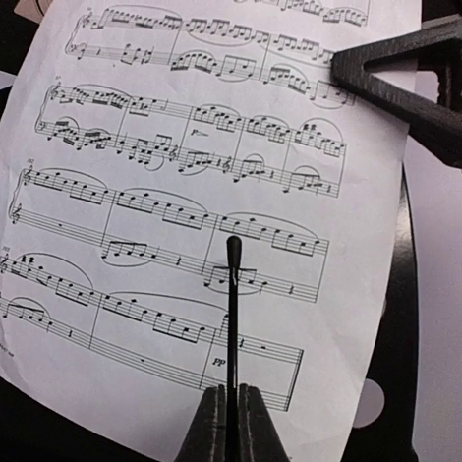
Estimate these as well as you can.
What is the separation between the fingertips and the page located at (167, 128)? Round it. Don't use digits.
twelve centimetres
